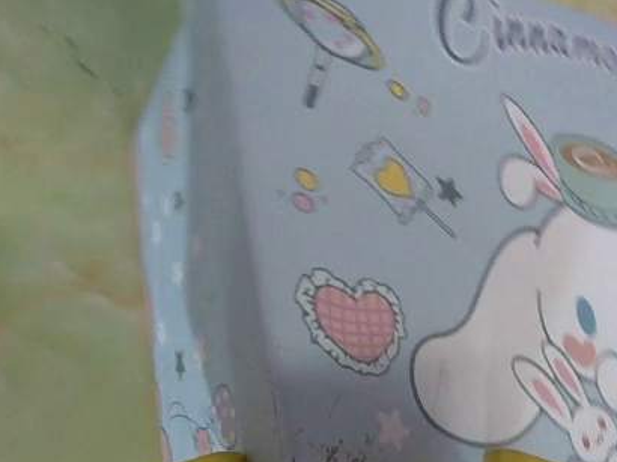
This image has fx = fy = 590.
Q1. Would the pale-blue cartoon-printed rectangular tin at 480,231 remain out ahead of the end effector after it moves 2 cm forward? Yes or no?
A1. Yes.

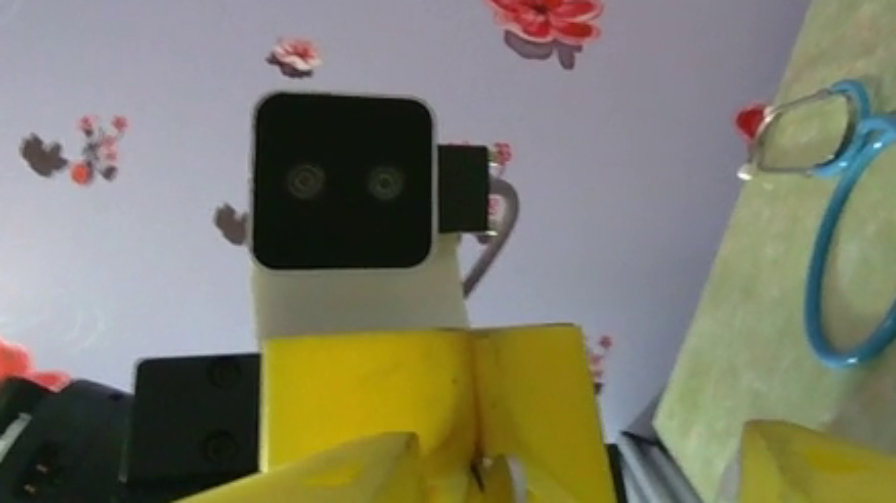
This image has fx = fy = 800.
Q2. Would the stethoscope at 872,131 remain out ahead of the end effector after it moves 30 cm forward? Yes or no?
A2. Yes.

